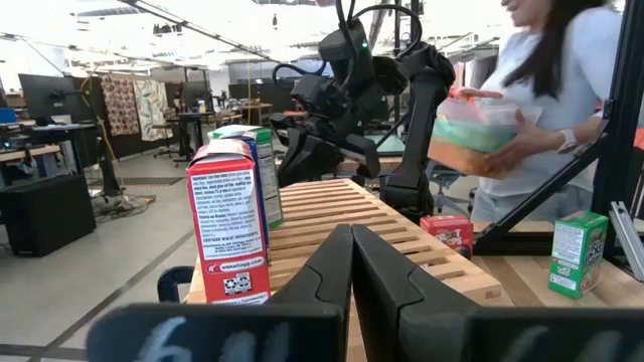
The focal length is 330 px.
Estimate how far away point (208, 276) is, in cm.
20.4
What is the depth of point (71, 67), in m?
4.729
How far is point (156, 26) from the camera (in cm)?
487.0
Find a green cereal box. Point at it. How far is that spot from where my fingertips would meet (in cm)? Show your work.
Where the fingertips would meet: pixel (354, 241), depth ≈ 11.0 cm
Green cereal box: pixel (580, 229), depth ≈ 47.6 cm
Ahead = object depth − fingertip depth = 47.6 − 11.0 = 36.6 cm
Right of the fingertips ≈ 36.7 cm
Down from the fingertips ≈ 4.8 cm
Total distance = √(ahead² + right² + down²) = √(36.6² + 36.7² + 4.8²) = 52.1 cm
